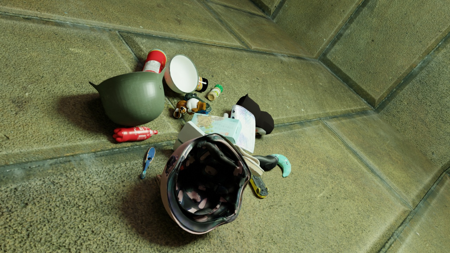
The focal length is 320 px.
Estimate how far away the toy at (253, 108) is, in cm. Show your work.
Edge pixels: (243, 95), (269, 133)
Actual size across the line of sight ≈ 18.8 cm
Size in pixels = √((269 - 243)² + (133 - 95)²) = 46 px
Depth = focal length · actual size / size in pixels = 320 · 18.8 / 46 = 130.8 cm
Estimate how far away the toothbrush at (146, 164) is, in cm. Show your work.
Edge pixels: (153, 147), (141, 178)
Actual size across the line of sight ≈ 9.8 cm
Size in pixels = √((153 - 141)² + (178 - 147)²) = 33 px
Depth = focal length · actual size / size in pixels = 320 · 9.8 / 33 = 95.0 cm
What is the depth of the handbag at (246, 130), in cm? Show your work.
Edge pixels: (240, 105), (250, 152)
Actual size across the line of sight ≈ 17.4 cm
Size in pixels = √((250 - 240)² + (152 - 105)²) = 48 px
Depth = focal length · actual size / size in pixels = 320 · 17.4 / 48 = 116.0 cm
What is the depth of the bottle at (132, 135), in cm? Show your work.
Edge pixels: (112, 135), (157, 132)
Actual size across the line of sight ≈ 13.6 cm
Size in pixels = √((157 - 112)² + (135 - 132)²) = 45 px
Depth = focal length · actual size / size in pixels = 320 · 13.6 / 45 = 96.7 cm
